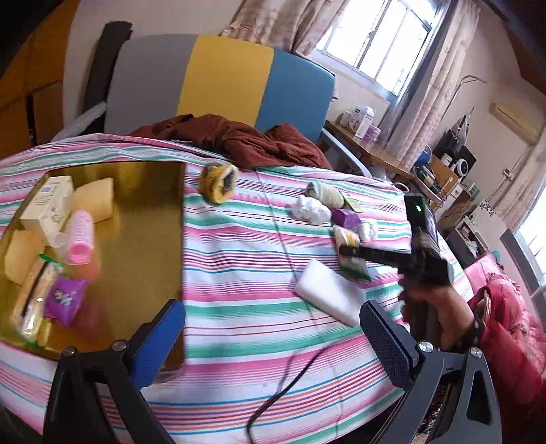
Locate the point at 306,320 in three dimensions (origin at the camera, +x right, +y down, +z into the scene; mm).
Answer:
(41, 97, 232)

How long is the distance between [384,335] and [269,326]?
15.4cm

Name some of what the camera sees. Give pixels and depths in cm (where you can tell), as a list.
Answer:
- matching snack packet (32, 297)
- pink hair roller (80, 237)
- gold tray (143, 218): 25.7 cm
- yellow knitted ring (218, 182)
- white box (47, 204)
- white foam block (329, 291): 25.3 cm

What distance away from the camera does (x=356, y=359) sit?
0.21 m

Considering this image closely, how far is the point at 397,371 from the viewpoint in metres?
0.06

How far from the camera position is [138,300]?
7.25 inches

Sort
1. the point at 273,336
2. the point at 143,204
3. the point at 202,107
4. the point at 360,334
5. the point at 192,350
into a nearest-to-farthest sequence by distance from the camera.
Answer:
1. the point at 192,350
2. the point at 273,336
3. the point at 360,334
4. the point at 143,204
5. the point at 202,107

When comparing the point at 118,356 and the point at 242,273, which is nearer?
the point at 118,356

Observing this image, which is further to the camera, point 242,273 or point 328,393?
point 242,273

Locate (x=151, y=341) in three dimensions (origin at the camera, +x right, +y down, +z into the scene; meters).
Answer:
(-0.052, 0.044, 0.072)

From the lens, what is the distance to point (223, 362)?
171 millimetres

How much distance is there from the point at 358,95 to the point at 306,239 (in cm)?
147.6

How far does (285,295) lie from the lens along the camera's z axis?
247 mm

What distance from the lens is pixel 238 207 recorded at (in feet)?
1.10

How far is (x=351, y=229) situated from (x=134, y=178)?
406 millimetres

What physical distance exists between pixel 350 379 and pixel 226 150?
47.3 centimetres

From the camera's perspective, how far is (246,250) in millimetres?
277

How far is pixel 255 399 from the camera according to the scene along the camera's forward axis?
0.503 ft
